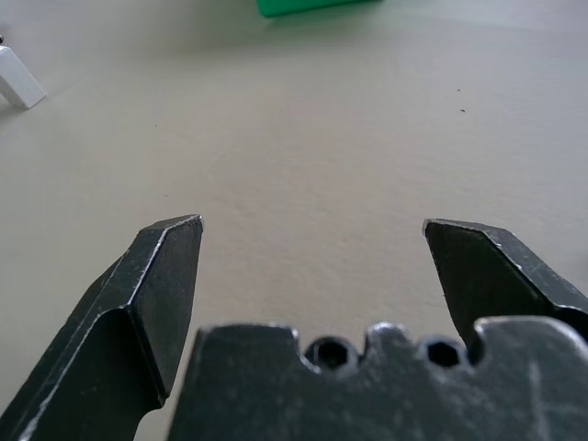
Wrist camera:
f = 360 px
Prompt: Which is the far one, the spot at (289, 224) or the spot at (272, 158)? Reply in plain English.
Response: Farther: the spot at (272, 158)

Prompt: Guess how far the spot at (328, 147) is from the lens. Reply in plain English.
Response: Maybe 7.2 inches.

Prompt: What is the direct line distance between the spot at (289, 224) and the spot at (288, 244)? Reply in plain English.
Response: It comes to 0.4 inches.

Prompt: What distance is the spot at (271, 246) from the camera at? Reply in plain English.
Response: Approximately 6.0 inches.

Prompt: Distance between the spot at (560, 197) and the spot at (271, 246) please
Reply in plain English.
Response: Just about 4.5 inches.

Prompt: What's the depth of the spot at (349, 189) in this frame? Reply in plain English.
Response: Close to 6.5 inches.

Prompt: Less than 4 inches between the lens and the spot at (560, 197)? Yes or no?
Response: No.

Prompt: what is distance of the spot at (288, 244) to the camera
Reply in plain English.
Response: I'd say 5.9 inches.

